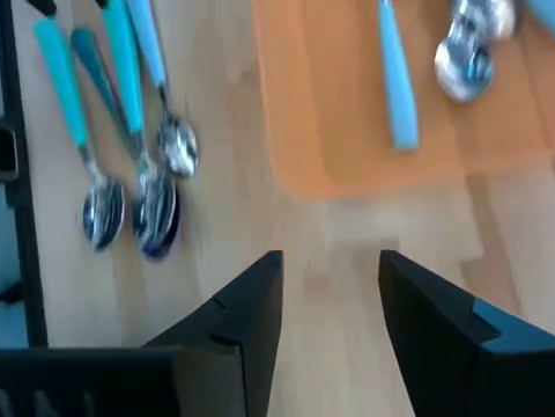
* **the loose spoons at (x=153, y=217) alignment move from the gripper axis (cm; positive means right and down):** (-10.9, 3.7)
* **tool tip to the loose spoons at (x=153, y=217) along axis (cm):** 13.1
